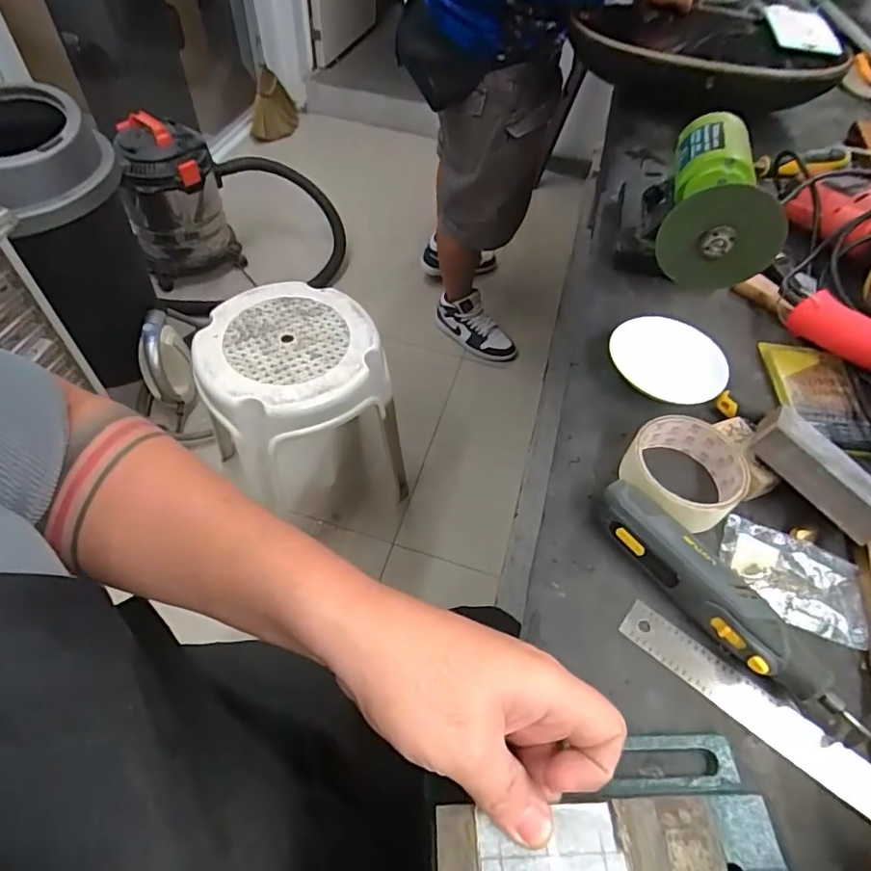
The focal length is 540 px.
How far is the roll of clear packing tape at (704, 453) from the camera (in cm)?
42.6
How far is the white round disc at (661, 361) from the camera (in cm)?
49.0
